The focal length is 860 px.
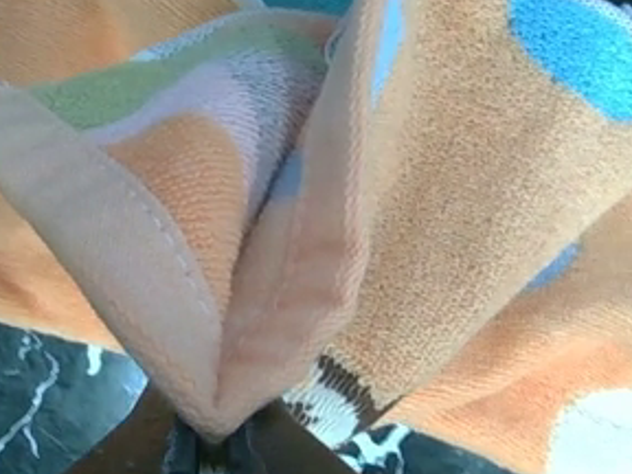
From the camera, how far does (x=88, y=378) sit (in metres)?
0.250

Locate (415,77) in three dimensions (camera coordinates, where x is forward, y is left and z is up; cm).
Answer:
(19.7, -2.2, 3.6)

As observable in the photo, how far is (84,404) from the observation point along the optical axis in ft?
0.827

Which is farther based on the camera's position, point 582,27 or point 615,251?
point 615,251

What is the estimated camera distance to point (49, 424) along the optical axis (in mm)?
251

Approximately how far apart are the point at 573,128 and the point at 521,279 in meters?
0.038

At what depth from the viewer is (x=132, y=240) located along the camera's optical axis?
0.135 metres

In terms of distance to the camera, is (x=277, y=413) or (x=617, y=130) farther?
(x=617, y=130)

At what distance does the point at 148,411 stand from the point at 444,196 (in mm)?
110

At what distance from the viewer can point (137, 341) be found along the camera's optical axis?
122 millimetres

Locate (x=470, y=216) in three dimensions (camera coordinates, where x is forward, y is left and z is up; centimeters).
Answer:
(20.5, -3.5, 0.5)

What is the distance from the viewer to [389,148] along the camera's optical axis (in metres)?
0.193

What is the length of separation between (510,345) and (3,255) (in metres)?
0.138

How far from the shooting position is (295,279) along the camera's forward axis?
0.459ft

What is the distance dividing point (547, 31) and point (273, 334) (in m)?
0.114

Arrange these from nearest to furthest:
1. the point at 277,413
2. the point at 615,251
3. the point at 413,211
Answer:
the point at 277,413 → the point at 413,211 → the point at 615,251

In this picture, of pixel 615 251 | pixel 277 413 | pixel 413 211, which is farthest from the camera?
pixel 615 251

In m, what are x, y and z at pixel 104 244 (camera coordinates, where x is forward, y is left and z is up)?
(0.133, 0.033, -0.001)

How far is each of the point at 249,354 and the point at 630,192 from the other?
150 mm

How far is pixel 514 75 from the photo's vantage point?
205 mm

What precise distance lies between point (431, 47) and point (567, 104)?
3.7 centimetres

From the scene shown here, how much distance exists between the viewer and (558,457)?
252 millimetres
